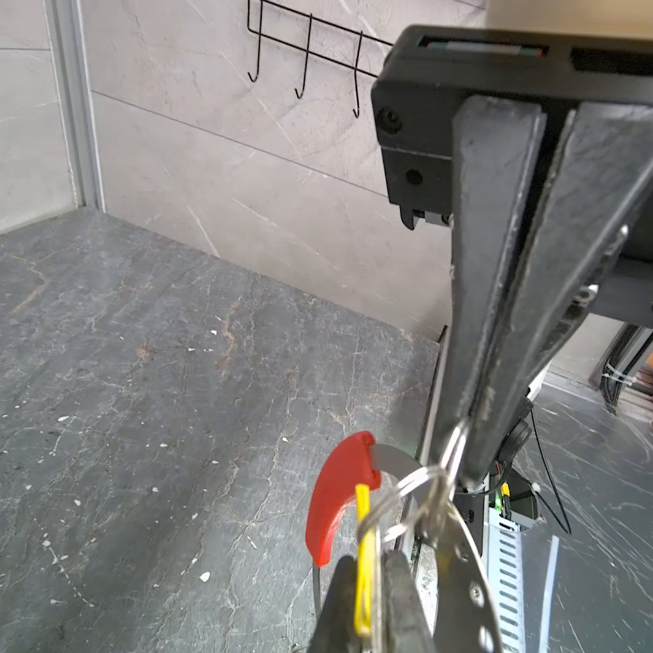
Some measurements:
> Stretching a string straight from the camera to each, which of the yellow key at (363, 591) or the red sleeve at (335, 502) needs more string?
The red sleeve
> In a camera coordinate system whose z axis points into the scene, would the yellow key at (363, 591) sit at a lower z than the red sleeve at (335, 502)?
Yes
